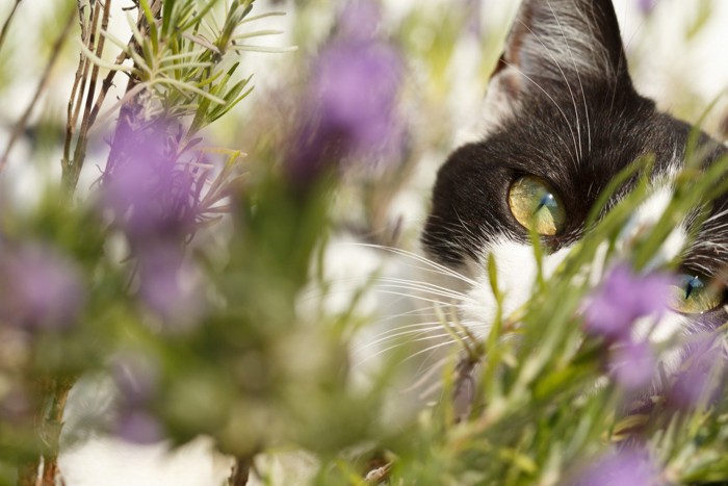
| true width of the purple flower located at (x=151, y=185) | 2.1 cm |
